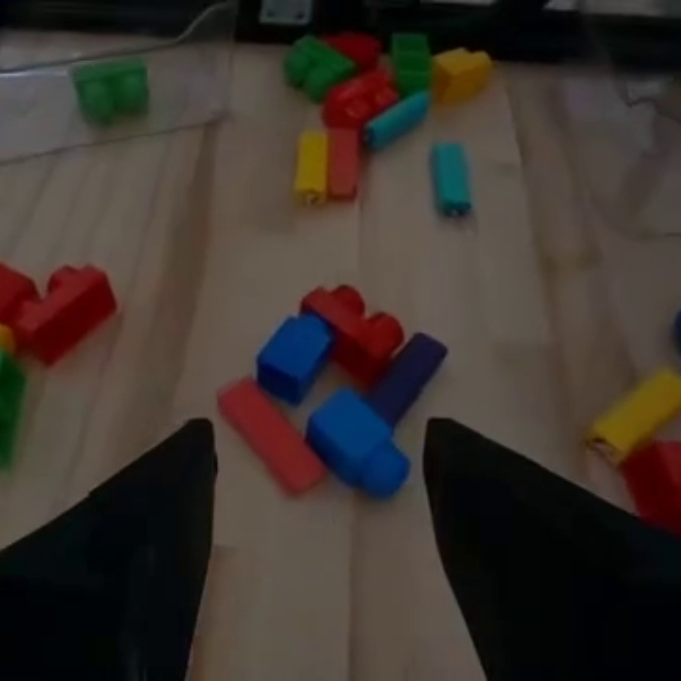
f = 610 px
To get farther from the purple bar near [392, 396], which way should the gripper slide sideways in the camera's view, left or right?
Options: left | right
left
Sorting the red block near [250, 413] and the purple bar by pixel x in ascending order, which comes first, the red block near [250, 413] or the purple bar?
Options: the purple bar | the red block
the red block
